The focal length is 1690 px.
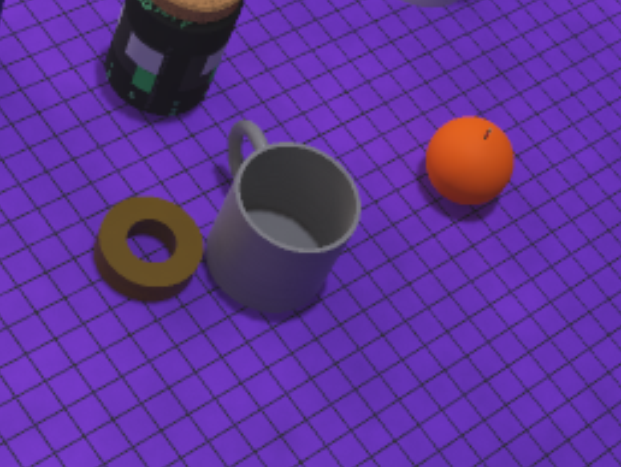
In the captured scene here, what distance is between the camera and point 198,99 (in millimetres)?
1144

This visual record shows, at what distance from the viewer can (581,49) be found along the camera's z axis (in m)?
1.296

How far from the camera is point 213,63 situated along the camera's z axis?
1.110m

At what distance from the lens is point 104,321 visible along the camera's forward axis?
1.051m

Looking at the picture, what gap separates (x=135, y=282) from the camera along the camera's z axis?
1049 millimetres

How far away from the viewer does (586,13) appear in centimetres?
131.9

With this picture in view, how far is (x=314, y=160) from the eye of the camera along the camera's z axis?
1.078 m
